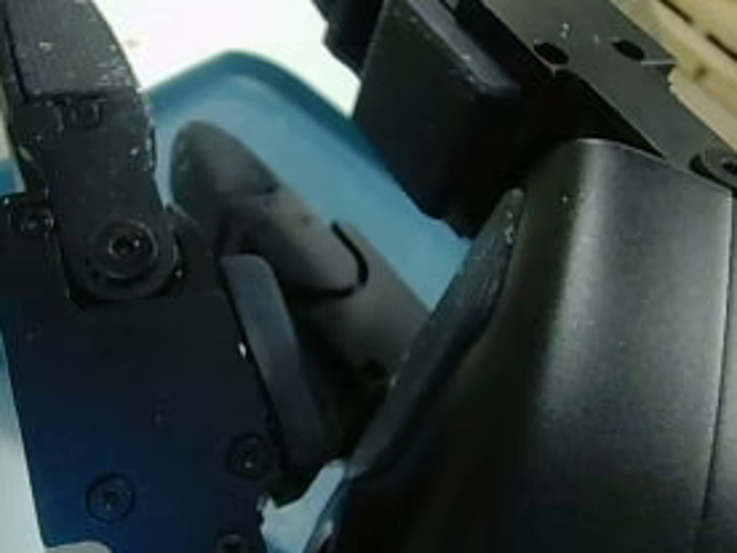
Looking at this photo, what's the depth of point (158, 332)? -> The camera is 7.7 centimetres from point (158, 332).
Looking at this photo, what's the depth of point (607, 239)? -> The camera is 7.0 centimetres from point (607, 239).
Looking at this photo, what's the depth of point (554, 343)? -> The camera is 6.2 centimetres from point (554, 343).
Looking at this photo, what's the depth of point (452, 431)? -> The camera is 6.2 centimetres from point (452, 431).
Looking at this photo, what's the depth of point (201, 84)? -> The camera is 34.9 centimetres from point (201, 84).
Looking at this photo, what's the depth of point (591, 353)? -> The camera is 6.2 centimetres from point (591, 353).
